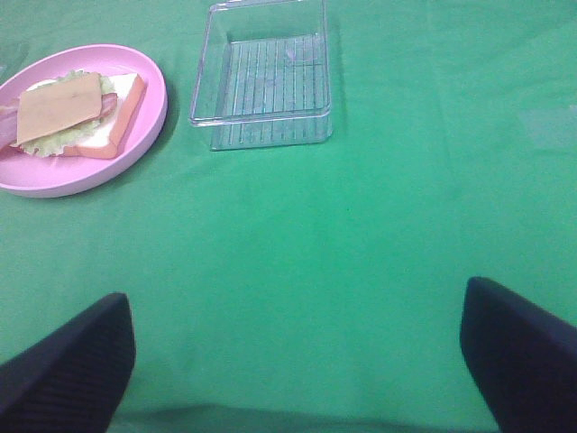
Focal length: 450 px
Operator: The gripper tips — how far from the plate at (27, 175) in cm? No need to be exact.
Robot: 42 centimeters
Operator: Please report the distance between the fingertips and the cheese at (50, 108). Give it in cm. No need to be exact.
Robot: 44 centimeters
